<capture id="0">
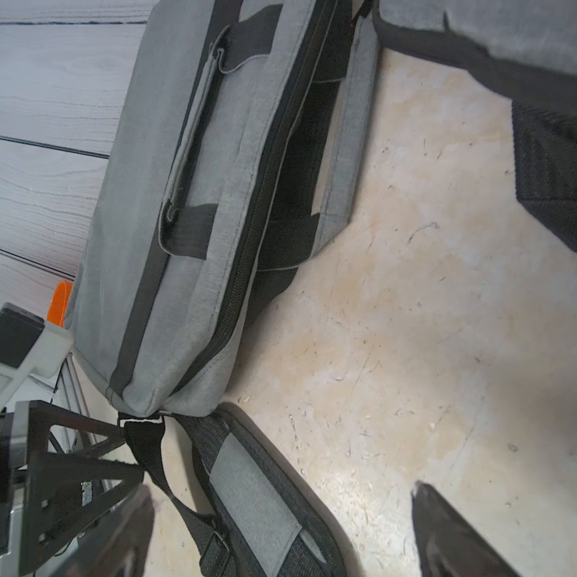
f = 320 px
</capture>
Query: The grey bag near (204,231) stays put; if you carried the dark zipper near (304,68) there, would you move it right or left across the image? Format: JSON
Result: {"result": "left"}
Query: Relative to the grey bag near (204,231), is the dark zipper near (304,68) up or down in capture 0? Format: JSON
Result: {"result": "up"}
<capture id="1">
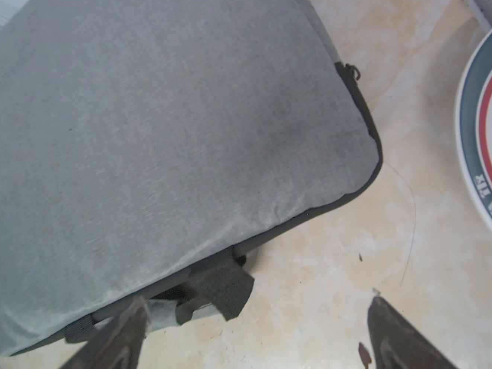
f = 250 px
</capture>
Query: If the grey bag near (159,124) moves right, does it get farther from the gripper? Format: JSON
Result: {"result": false}
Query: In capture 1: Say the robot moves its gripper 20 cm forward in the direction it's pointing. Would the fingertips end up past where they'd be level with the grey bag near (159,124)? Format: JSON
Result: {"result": true}
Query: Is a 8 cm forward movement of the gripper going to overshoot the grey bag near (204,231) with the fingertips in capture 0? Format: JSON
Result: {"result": false}
